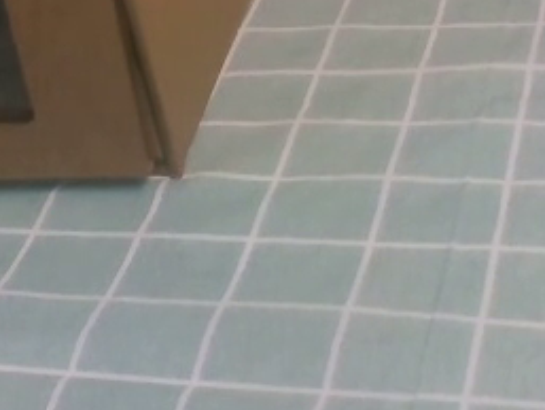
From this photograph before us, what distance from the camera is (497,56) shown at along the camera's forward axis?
0.587 meters

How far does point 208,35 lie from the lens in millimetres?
594

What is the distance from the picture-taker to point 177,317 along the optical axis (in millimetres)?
480

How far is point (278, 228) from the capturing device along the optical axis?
1.685ft

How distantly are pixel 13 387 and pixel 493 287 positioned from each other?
178mm

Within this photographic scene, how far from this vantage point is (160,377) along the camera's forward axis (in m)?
0.456

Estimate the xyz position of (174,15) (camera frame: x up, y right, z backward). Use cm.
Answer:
(8.0, -4.1, -54.5)

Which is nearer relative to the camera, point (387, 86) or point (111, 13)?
point (111, 13)

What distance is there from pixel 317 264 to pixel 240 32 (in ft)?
0.617

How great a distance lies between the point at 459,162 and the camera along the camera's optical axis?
1.735 feet

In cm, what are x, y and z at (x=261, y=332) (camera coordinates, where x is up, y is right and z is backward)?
(-4.7, -0.4, -46.6)

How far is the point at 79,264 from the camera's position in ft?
1.693

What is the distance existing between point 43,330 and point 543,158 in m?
0.211

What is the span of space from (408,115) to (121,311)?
159 mm

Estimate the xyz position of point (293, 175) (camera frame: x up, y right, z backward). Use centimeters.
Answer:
(1.3, 0.9, -54.0)

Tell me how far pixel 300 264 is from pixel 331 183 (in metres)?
0.051

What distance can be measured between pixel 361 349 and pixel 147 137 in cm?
14.6

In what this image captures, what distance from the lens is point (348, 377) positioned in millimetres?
441

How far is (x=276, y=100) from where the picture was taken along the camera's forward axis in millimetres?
589

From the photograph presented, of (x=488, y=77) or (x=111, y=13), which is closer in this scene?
(x=111, y=13)
